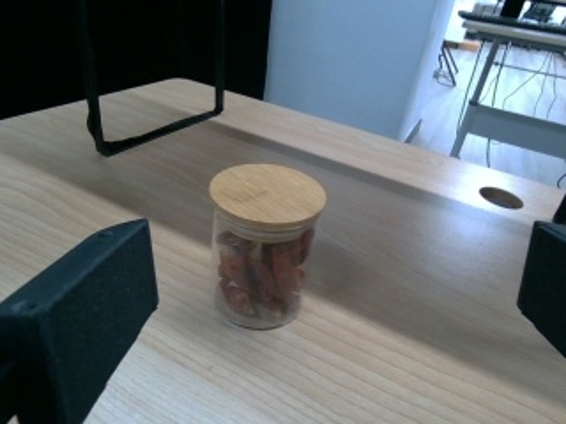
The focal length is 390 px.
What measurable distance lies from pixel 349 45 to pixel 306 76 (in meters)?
0.250

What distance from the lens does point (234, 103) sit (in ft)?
1.735

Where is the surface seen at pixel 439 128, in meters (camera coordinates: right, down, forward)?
(1.089, -0.585, 2.627)

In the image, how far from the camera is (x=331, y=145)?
0.427m

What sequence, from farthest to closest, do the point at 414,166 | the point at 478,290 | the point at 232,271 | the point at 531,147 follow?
the point at 531,147
the point at 414,166
the point at 478,290
the point at 232,271

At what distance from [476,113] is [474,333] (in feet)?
5.720

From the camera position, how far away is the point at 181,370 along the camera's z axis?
0.170 meters

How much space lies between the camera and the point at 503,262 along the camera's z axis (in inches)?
10.50

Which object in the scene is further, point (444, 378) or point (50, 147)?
point (50, 147)

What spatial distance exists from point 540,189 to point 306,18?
1.657 m

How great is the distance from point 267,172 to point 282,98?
6.127 ft

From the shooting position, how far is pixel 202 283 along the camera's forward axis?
219 millimetres

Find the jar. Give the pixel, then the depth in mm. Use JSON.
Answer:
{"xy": [267, 246], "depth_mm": 161}

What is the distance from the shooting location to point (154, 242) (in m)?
0.247

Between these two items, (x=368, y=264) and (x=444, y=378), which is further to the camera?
(x=368, y=264)

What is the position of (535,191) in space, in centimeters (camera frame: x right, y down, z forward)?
(25.8, -2.1, 38.0)

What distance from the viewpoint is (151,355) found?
0.175 metres

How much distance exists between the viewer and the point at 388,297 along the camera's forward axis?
8.81 inches
